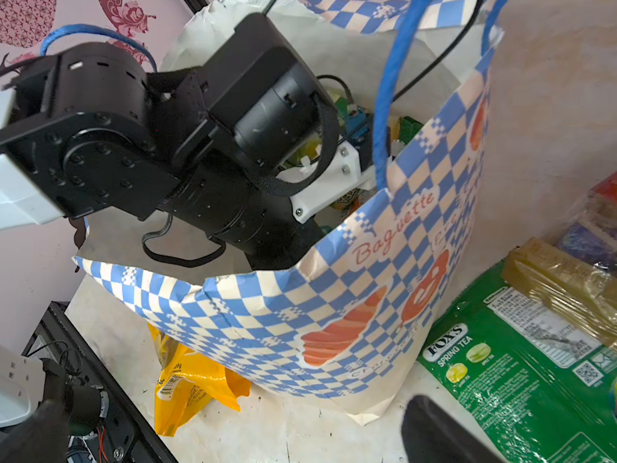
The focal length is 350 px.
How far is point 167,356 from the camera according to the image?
1.288 feet

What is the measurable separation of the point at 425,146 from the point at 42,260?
2.532 ft

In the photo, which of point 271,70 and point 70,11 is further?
point 70,11

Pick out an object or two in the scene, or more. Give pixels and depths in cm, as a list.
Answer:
- paper bag (369, 299): 18.5 cm

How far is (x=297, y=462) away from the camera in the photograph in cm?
37.3

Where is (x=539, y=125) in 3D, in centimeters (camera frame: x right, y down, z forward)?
(23.1, -10.4, 41.8)

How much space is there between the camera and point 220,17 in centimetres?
30.4

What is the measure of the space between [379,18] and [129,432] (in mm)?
532

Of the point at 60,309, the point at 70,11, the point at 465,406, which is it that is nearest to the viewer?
the point at 465,406

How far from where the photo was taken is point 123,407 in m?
0.478

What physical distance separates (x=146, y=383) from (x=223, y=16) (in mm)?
466

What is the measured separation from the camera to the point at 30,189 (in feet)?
0.532

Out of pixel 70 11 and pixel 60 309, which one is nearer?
pixel 70 11

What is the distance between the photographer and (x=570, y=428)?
0.951 feet

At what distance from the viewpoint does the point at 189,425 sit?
436mm

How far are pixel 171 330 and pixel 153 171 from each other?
0.326ft

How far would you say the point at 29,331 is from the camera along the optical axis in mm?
648

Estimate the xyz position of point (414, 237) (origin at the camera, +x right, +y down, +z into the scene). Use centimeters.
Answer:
(4.9, 0.2, 18.6)
